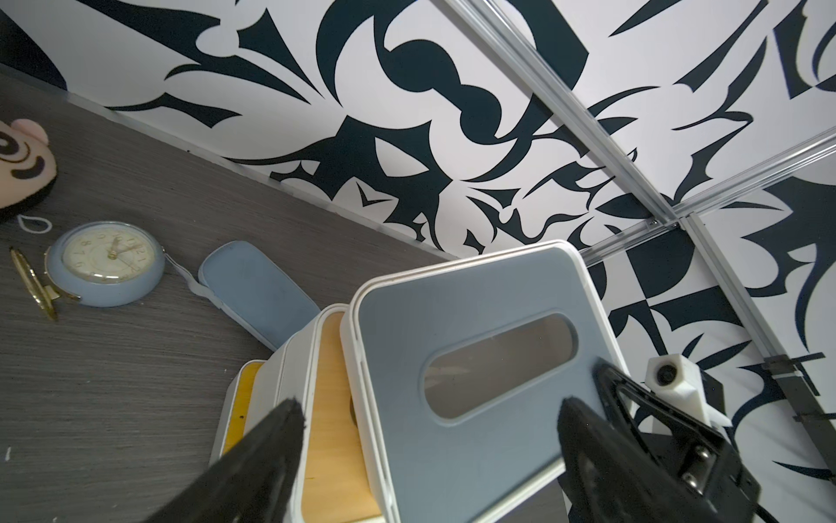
How far across, left or right, is the blue-grey soft pouch at (248, 287) from the jaws? Use metres. Number only. Positive means right.
-0.240
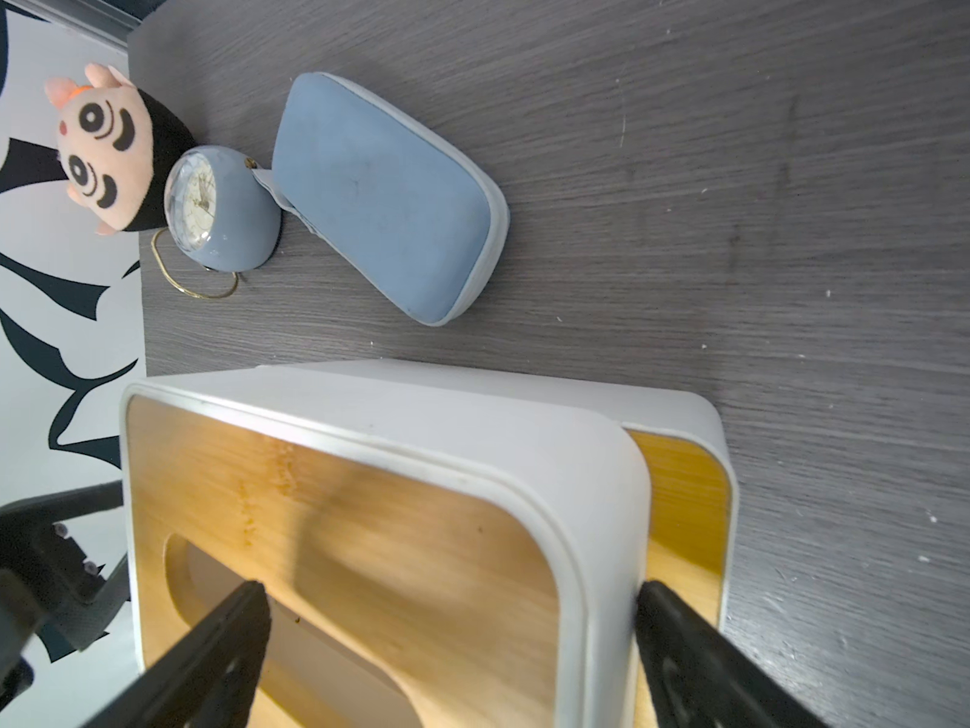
How far across, left or right, is the plush doll at (122, 138) from the jaws? Use metres. Number only. Positive means right.
-0.270
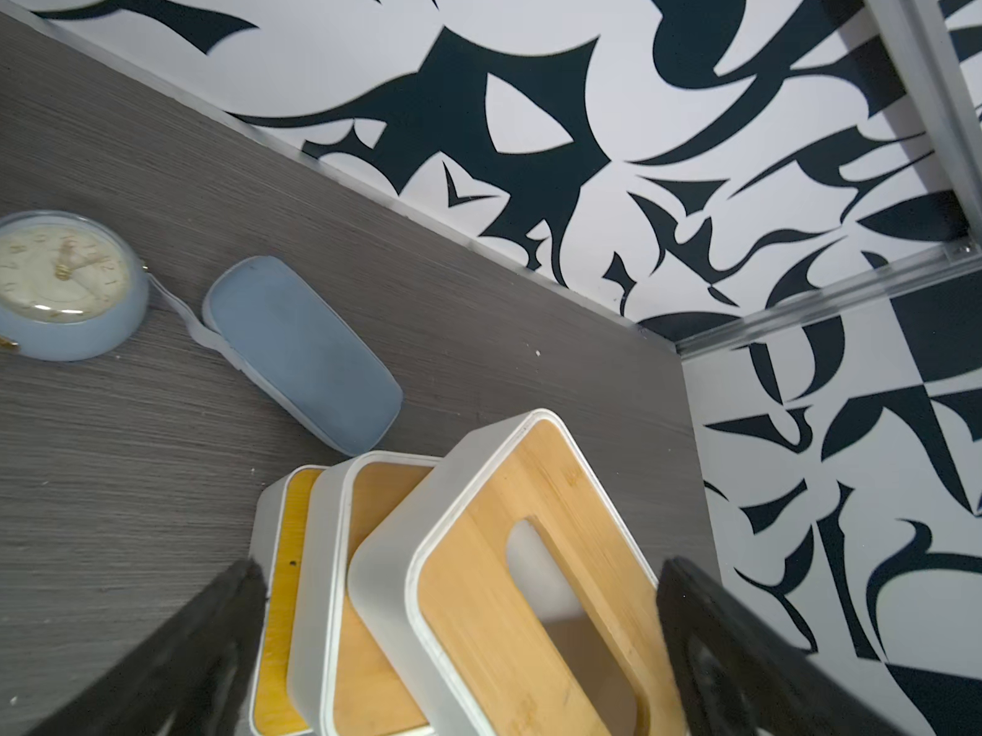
How far across, left or right, is the yellow strip at (276, 639) from the jaws? Use metres. Number only. Use signs: + is right.
-0.096
